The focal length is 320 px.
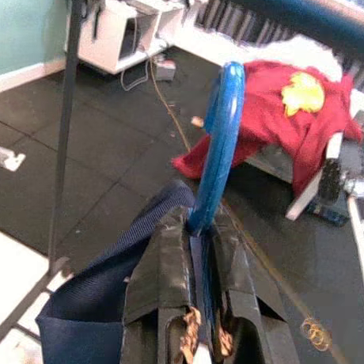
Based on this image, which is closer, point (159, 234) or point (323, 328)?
point (159, 234)

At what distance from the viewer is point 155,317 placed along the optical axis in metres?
0.064

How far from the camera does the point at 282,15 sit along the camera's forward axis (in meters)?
0.135

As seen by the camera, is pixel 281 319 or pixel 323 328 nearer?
pixel 281 319

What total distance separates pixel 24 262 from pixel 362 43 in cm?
102.3

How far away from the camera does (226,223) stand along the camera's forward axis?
8.4cm

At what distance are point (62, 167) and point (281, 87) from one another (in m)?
1.037

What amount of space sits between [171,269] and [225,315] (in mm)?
15

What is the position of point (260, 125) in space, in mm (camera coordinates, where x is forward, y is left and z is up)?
(1243, -298, 217)

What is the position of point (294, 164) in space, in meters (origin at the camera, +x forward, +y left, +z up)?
(1.246, -0.424, 0.068)

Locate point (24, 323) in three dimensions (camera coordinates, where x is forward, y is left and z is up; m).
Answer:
(0.802, 0.407, -0.369)

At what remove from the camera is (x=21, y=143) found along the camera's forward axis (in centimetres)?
128.9

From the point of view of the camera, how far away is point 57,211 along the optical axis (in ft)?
2.229

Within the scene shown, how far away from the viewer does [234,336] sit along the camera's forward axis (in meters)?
0.067

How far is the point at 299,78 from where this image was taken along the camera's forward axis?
137.7 centimetres

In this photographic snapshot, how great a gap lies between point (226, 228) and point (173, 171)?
1.434 metres

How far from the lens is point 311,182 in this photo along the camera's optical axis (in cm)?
127.3

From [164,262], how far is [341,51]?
120mm

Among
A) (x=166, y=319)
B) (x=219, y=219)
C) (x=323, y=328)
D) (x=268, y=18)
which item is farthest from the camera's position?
(x=323, y=328)

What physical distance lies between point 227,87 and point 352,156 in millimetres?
1400

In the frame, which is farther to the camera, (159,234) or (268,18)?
(268,18)

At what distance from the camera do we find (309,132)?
4.063 ft

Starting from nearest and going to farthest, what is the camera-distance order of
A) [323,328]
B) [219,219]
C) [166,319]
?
[166,319] → [219,219] → [323,328]
